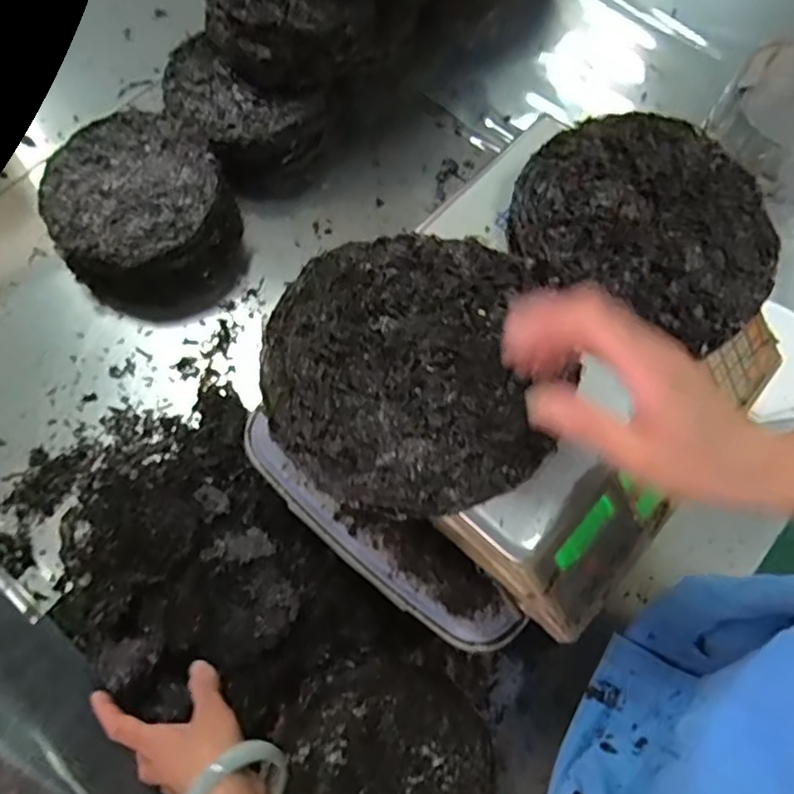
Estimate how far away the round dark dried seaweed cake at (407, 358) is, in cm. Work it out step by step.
Opposite edges: (259, 378), (528, 380)
True size ≈ 18.0 cm
Size in pixels = √((528 - 259)² + (380 - 378)²) = 269 px
Focal length ≈ 640 px
Distance from the camera = focal length × true size / size in pixels = 640 × 18.0 / 269 = 42.8 cm
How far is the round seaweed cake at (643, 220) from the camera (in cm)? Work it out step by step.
Opposite edges: (521, 168), (773, 290)
True size ≈ 21.6 cm
Size in pixels = √((773 - 521)² + (290 - 168)²) = 280 px
Distance from the camera = focal length × true size / size in pixels = 640 × 21.6 / 280 = 49.4 cm
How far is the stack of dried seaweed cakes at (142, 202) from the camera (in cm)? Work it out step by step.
Opposite edges: (96, 120), (190, 316)
True size ≈ 26.0 cm
Size in pixels = √((190 - 96)² + (316 - 120)²) = 217 px
Distance from the camera = focal length × true size / size in pixels = 640 × 26.0 / 217 = 76.7 cm
